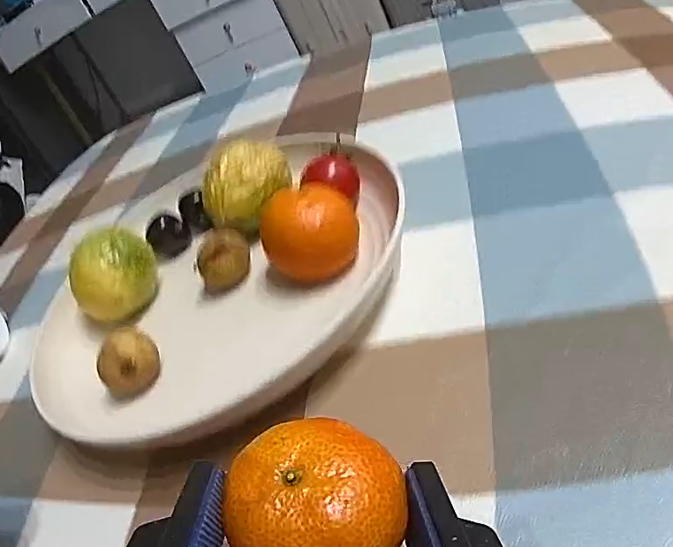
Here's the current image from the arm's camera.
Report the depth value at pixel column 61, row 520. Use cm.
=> 18.9 cm.
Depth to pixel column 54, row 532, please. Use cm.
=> 18.4 cm.
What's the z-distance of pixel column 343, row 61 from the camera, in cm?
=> 47.9 cm.
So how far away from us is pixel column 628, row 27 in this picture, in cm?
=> 34.8 cm.
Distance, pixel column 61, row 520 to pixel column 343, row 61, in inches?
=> 17.1 in.
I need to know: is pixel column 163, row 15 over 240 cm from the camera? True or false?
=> False.
